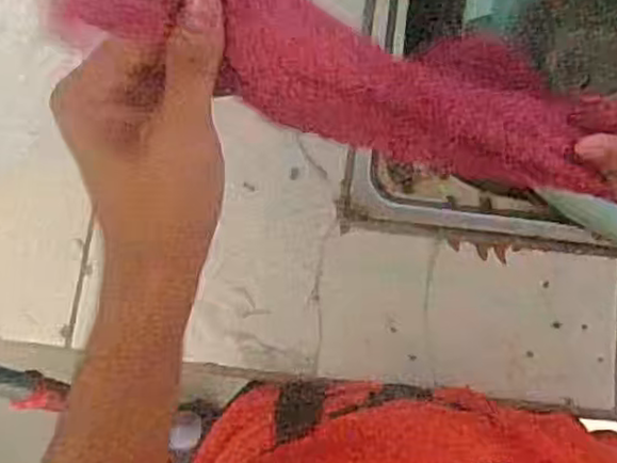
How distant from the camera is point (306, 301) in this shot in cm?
56.5

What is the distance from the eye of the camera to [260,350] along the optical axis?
565 millimetres

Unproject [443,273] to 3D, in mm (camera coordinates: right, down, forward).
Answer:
(104, 31, 555)

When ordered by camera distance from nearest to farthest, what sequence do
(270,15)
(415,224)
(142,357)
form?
(270,15) < (142,357) < (415,224)

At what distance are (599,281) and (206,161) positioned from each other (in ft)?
1.226

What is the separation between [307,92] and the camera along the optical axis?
296mm

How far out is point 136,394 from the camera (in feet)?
1.052

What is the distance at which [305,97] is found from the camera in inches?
11.70

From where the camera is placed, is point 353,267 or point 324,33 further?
point 353,267

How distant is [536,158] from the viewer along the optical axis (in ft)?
1.073

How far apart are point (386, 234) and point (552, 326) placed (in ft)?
0.471

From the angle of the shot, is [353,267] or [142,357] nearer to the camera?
[142,357]

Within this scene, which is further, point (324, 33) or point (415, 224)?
point (415, 224)

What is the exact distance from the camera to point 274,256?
572 mm

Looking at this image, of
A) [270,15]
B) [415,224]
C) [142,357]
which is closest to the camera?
[270,15]

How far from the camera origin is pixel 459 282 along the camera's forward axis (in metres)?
0.554

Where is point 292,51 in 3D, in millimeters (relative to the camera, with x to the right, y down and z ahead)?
(-6, -72, 285)

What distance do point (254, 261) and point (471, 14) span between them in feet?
0.877

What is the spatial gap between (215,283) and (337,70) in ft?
1.022

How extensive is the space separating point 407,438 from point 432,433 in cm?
1.3

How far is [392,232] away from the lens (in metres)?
0.560

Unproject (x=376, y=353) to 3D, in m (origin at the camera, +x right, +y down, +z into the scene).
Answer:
(0.052, 0.088, 0.554)

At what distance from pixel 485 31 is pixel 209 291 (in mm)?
306
